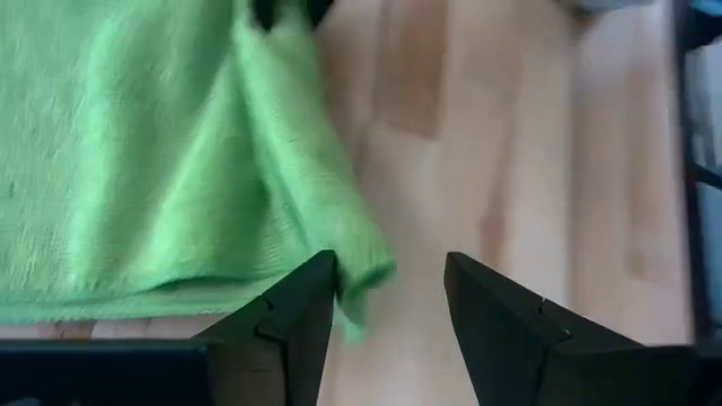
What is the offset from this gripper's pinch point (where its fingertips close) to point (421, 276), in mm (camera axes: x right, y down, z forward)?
(16, 13, 56)

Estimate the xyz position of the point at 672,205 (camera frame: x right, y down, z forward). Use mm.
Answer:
(190, 0, 222)

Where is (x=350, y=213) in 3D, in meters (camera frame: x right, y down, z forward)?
(-0.004, 0.002, 0.109)

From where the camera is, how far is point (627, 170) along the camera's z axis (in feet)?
0.709

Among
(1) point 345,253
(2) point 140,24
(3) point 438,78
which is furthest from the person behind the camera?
(3) point 438,78

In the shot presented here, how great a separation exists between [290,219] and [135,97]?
0.254 feet

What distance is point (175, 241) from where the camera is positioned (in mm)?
131

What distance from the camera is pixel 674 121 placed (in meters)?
0.237

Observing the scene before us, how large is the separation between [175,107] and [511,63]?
17.4 cm

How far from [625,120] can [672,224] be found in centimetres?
7.0

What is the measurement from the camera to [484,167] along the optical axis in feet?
0.610

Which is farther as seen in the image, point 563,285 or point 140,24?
point 563,285

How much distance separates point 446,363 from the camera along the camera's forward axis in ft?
0.531

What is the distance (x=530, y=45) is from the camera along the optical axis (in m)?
0.211

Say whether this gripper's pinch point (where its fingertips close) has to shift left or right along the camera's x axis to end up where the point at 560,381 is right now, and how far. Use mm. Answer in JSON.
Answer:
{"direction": "right", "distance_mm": 20}

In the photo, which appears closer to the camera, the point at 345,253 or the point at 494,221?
the point at 345,253

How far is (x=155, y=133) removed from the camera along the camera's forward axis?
143 mm

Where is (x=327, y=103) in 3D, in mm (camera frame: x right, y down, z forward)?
(-17, -47, 167)

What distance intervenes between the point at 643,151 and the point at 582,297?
0.105 m

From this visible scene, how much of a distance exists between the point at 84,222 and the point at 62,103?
0.157ft

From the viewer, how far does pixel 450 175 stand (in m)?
0.179

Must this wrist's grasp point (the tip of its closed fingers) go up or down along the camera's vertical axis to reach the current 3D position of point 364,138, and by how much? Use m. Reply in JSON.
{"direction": "up", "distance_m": 0.051}

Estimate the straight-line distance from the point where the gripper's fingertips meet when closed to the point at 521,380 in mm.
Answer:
49

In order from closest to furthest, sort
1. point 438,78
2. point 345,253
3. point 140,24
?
point 345,253 → point 140,24 → point 438,78

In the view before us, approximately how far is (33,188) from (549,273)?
0.739ft

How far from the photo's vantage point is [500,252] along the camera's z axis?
0.591 ft

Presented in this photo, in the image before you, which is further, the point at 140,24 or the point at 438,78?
the point at 438,78
